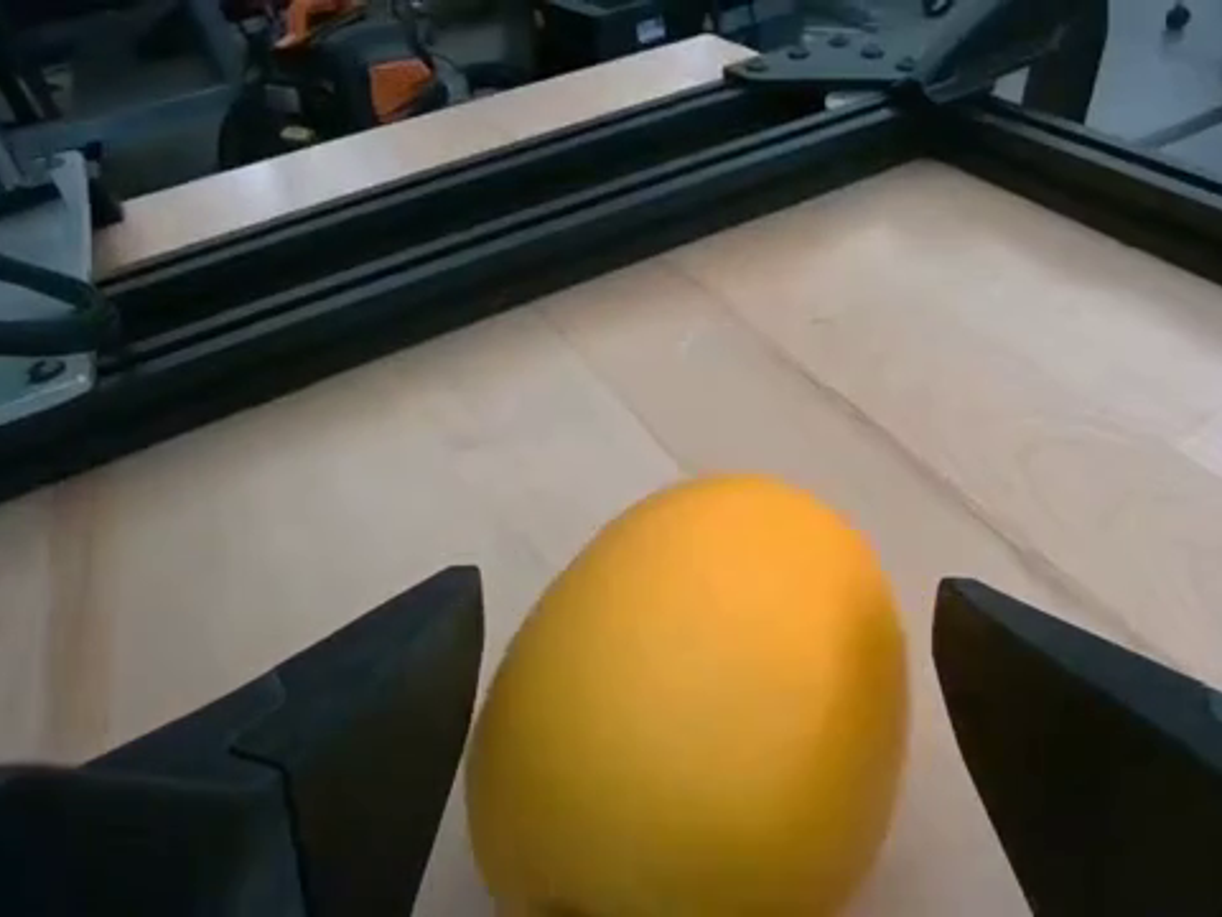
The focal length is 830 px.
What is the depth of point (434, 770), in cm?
8.7
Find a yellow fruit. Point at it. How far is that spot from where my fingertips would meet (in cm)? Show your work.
Where the fingertips would meet: pixel (721, 606), depth ≈ 10.9 cm
Yellow fruit: pixel (683, 762), depth ≈ 8.9 cm
Forward = object depth − fingertip depth = 8.9 − 10.9 = -2.0 cm
Right of the fingertips ≈ -0.6 cm
Down from the fingertips ≈ 1.4 cm
Total distance = √(forward² + right² + down²) = √((-2.0)² + (-0.6)² + 1.4²) = 2.5 cm
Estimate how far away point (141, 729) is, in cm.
16.0
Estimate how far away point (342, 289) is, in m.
0.244
